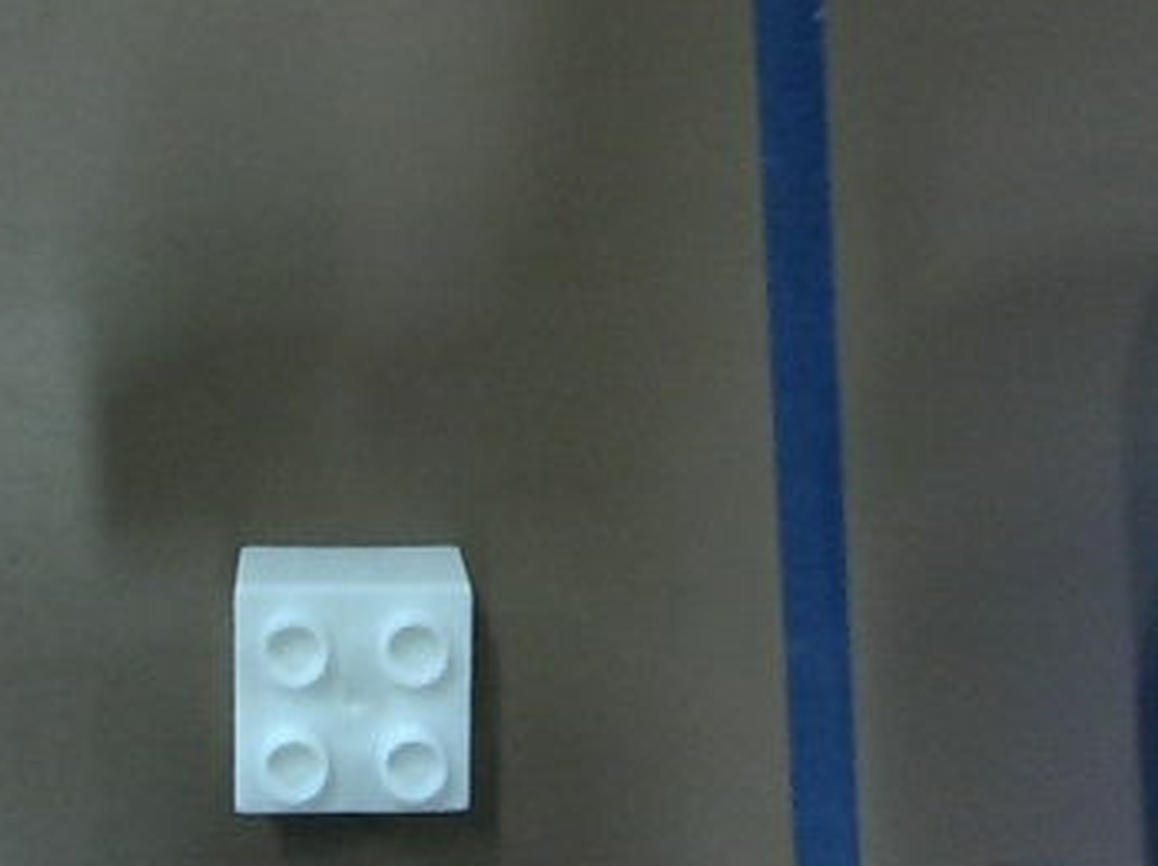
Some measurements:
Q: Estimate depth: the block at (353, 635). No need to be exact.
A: It's roughly 0.21 metres from the lens.
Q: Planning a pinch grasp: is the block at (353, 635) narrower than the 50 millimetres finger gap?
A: yes
